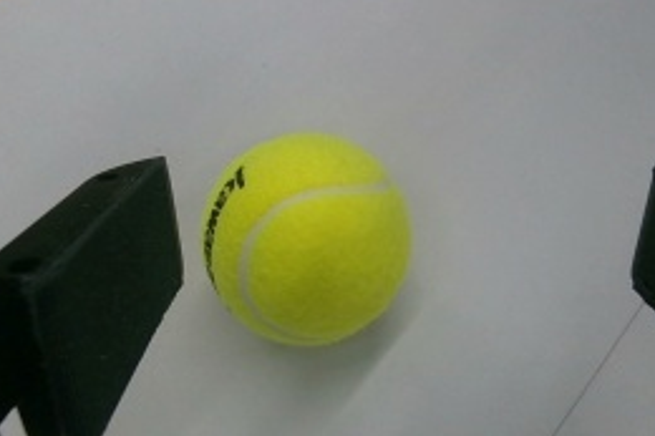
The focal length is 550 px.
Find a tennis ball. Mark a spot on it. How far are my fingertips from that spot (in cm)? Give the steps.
Where the fingertips would meet: at (397, 211), depth ≈ 10.8 cm
Tennis ball: at (303, 215), depth ≈ 14.7 cm
Ahead = object depth − fingertip depth = 14.7 − 10.8 = 3.9 cm
Right of the fingertips ≈ -2.3 cm
Down from the fingertips ≈ -0.1 cm
Total distance = √(ahead² + right² + down²) = √(3.9² + (-2.3)² + (-0.1)²) = 4.5 cm
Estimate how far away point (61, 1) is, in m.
0.251
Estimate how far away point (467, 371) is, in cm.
19.8
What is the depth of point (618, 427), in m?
0.196
